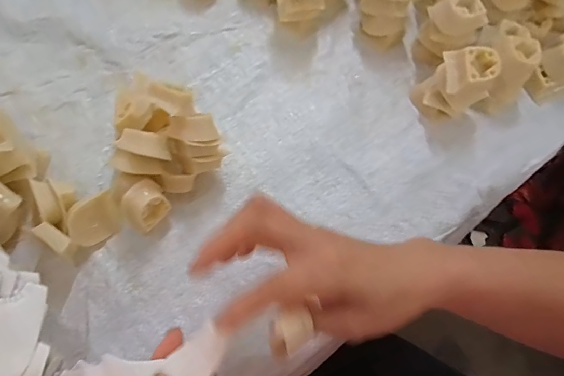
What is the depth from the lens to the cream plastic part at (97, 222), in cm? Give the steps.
Edge pixels: (67, 232), (119, 210)
Real size across the view ≈ 4.9 cm
Size in the image = √((119 - 67)² + (232 - 210)²) = 56 px
Focal length ≈ 400 px
Depth = focal length × real size / size in the image = 400 × 4.9 / 56 = 35.0 cm
